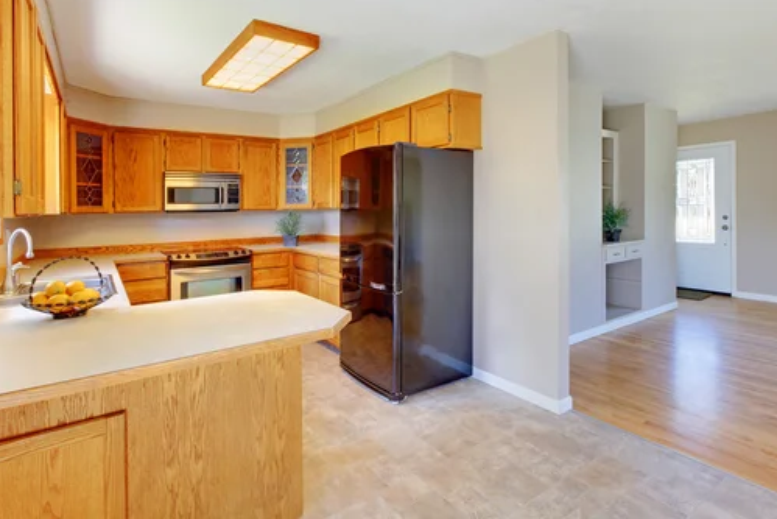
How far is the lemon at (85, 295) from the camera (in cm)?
188.8
